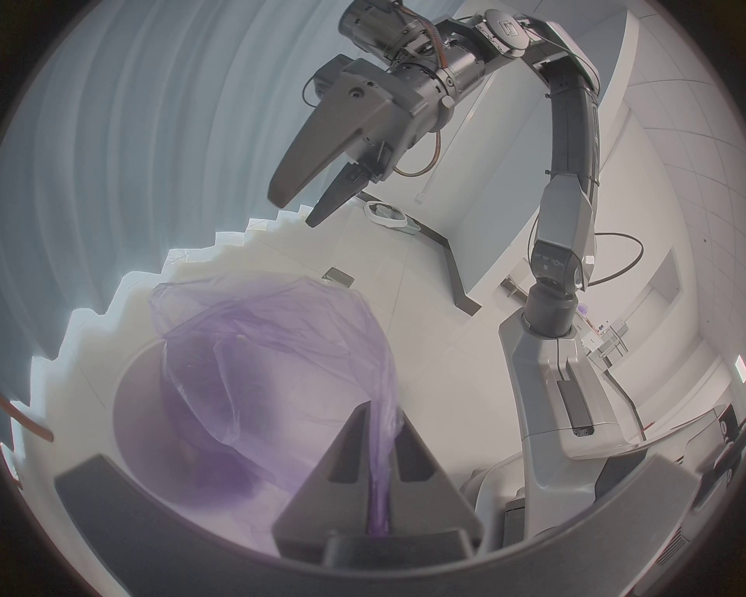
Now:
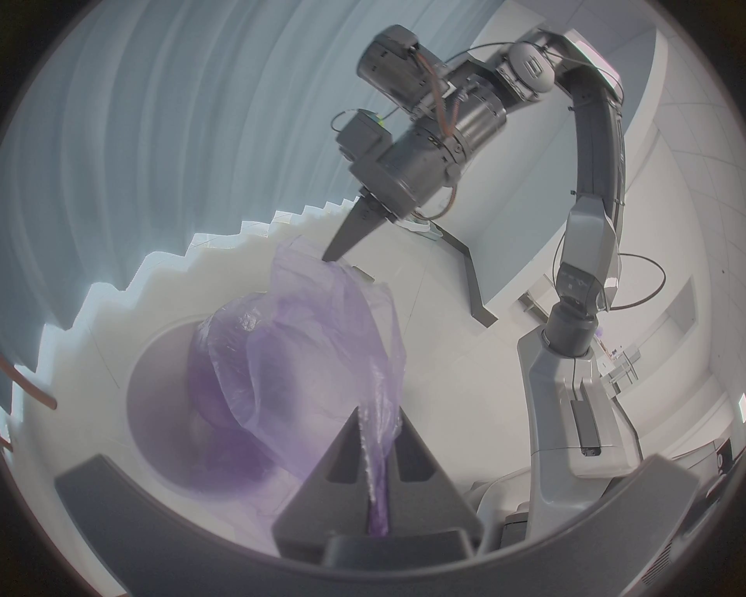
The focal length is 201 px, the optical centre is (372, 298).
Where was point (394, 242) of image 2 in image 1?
[372, 240]
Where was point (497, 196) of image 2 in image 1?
[472, 185]
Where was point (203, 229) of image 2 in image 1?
[177, 244]
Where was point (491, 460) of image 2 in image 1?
[488, 446]
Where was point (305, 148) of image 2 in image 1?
[274, 152]
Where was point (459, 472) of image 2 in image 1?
[457, 462]
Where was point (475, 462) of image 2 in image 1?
[473, 450]
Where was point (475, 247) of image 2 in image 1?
[454, 237]
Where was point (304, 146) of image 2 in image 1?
[272, 151]
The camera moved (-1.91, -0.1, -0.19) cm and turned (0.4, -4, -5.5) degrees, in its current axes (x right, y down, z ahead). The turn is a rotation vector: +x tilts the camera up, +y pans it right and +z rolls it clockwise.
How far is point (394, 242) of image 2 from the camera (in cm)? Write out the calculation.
Match in image 1: (372, 240)
Lens distortion: small
Corrected for the turn = (372, 240) rotated by (-0.4, 4, 5.5) degrees = (392, 242)
Shift in x = 392 - 394 = -2 px, too small to triangulate
Depth by eye ~ 132.5 cm
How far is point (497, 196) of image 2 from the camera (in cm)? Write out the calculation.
Match in image 1: (472, 185)
Lens distortion: too large to triangulate
Depth by eye ~ 159.9 cm
